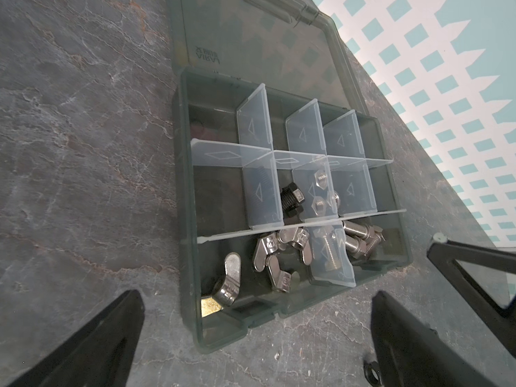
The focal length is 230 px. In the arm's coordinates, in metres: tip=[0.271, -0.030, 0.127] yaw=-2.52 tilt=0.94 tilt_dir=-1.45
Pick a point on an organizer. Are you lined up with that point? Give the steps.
Organizer: at (264, 131)
Going straight down, the gripper lands at: (190, 288)
Error right in the picture ≈ 0.058 m
Error up in the picture ≈ 0.121 m
Picture right, in the arm's axes = (cos(yaw), sin(yaw)) = (cos(-2.52), sin(-2.52)) = (-0.813, -0.582)
Picture up, in the arm's axes = (-sin(yaw), cos(yaw)) = (0.582, -0.813)
Move = error right × picture right + error up × picture up = 0.058 × (-0.813, -0.582) + 0.121 × (0.582, -0.813) = (0.023, -0.132) m
Target = tip + move = (0.271, -0.030) + (0.023, -0.132) = (0.294, -0.162) m
Distance to move = √(0.023² + (-0.132)²) = 0.134 m
Lined up (within 0.02 m)? 0.134 ≥ 0.02, so no
